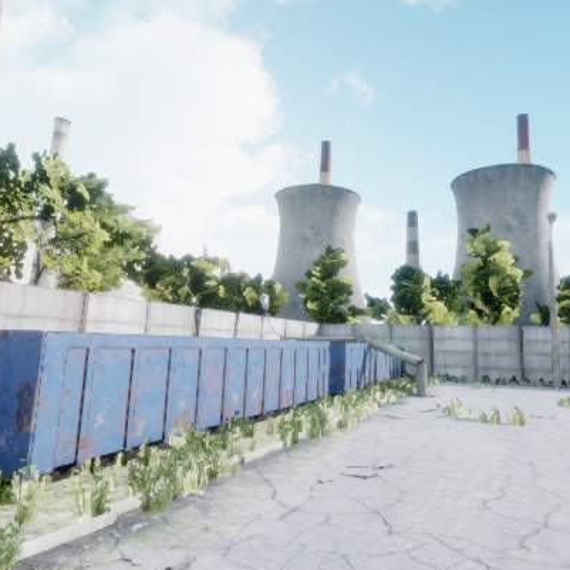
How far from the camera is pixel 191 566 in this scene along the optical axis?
4748mm

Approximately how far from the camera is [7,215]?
1883 cm

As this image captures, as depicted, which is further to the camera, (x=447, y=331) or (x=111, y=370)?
(x=447, y=331)

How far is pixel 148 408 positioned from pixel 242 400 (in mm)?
3360

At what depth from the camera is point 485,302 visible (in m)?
30.6

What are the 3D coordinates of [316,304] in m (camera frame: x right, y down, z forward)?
(2.67, 1.61, 36.26)

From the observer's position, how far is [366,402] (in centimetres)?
1480

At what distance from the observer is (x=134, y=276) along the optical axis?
22.9 metres

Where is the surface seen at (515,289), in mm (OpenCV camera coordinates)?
(15304, 321, 28610)

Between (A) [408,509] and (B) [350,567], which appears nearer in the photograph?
(B) [350,567]

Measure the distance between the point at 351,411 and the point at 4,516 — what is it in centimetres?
991

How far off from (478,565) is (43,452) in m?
6.12

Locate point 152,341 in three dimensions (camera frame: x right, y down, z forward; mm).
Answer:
(-2504, 1106, 9196)

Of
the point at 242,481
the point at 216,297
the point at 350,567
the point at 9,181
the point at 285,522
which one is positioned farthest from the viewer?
the point at 216,297

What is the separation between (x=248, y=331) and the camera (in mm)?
25720

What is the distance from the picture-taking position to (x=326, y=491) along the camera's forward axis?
23.1 feet

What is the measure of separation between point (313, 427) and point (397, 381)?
48.1ft

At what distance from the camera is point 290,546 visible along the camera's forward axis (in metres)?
5.15

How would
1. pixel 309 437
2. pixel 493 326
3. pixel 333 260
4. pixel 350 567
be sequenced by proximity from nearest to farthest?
pixel 350 567 → pixel 309 437 → pixel 493 326 → pixel 333 260

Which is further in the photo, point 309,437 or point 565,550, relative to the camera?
point 309,437

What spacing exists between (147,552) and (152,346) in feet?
15.0

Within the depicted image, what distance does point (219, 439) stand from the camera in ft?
31.8

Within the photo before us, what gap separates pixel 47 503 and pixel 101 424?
5.52ft
